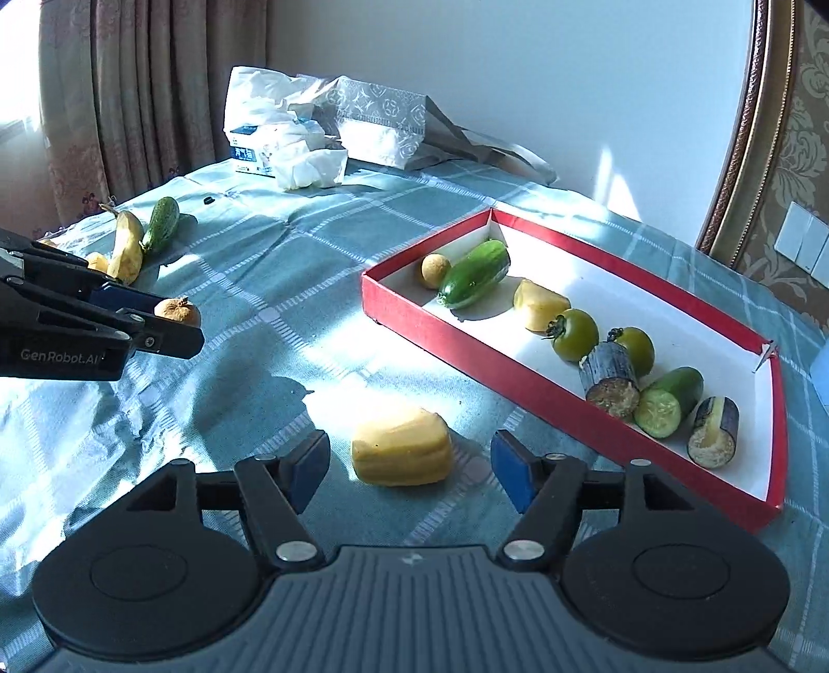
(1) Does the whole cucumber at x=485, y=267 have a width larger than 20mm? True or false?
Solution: true
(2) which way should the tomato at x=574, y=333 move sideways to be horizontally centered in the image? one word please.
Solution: left
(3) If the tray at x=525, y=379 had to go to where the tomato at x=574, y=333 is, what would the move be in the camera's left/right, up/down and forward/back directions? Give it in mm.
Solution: right 42mm / up 27mm / forward 27mm
